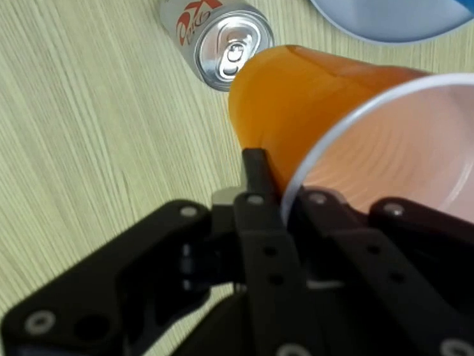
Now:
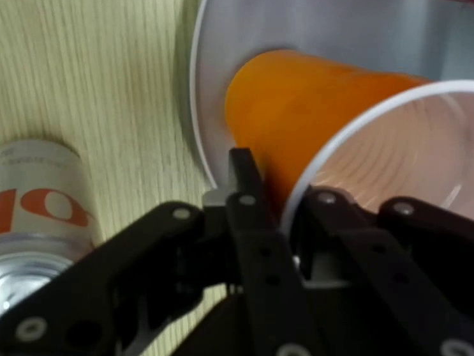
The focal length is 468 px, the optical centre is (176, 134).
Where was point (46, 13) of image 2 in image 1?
out of view
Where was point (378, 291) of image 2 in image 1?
on the gripper
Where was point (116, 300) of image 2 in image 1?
on the gripper
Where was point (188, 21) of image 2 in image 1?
out of view
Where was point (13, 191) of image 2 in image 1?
out of view
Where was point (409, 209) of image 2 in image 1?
on the gripper
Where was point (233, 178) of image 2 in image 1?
on the gripper
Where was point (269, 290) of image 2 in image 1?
on the gripper
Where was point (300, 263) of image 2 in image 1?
on the gripper
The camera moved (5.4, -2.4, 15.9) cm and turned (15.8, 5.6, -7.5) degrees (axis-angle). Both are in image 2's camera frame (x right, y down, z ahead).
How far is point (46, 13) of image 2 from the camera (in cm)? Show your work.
Same point in image 1: out of view, so can't triangulate
Depth: about 21.4 cm
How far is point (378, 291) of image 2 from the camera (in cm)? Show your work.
Same point in image 1: it moves with the camera, so can't triangulate
Depth: about 8.6 cm
